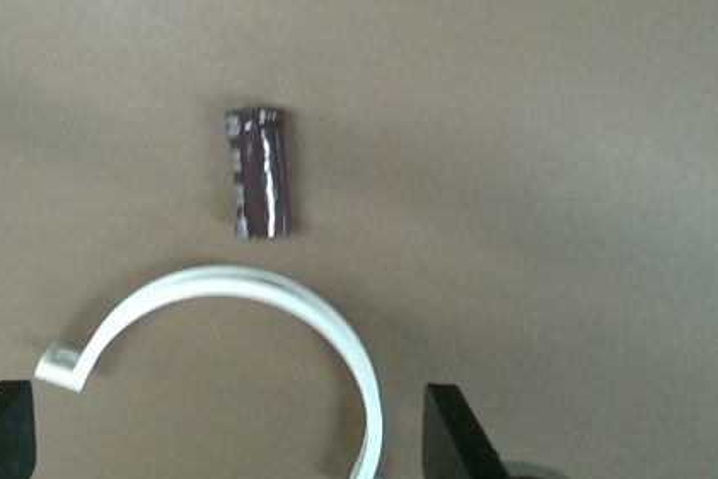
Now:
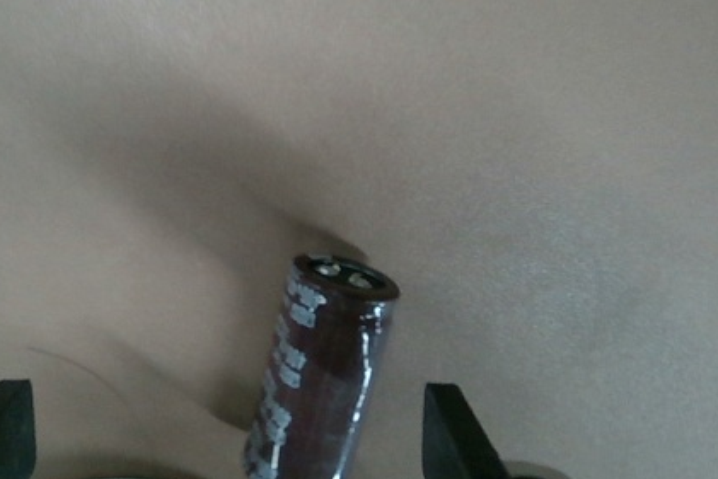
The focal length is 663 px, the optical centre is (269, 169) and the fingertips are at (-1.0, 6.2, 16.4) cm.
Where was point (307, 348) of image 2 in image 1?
[238, 147]
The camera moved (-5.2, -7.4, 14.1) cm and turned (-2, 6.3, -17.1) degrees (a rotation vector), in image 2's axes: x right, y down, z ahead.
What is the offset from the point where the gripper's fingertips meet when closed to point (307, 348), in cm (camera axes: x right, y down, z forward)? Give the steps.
Match in image 1: (238, 147)
Lens distortion: small
Corrected for the turn = (238, 147) rotated by (2, -6.3, 17.1) degrees = (177, 105)
Parallax in y = 105 - 348 = -243 px
Pixels from centre = 105 - 169 = -64 px
Depth = (focal length * move down - pixels from centre * move ahead) / parallax = (663 * (-7.4) - (-64) * 14.1) / (-243) = (-4906.2 - (-902.4)) / (-243) = -4003.8 / (-243) = 16.5 cm
Right of the camera = (x - centre x) * depth / focal length = (307 - 269) * 16.5 / 663 = 0.9 cm
Down from the camera = (y - centre y) * depth / focal length = (348 - 169) * 16.5 / 663 = 4.5 cm
From the fingertips = (right, down, depth) - fingertips = (0.9, 4.5, 16.5) - (-1.0, 6.2, 16.4) = (1.9, -1.7, 0.1) cm
Between the fingers? maybe
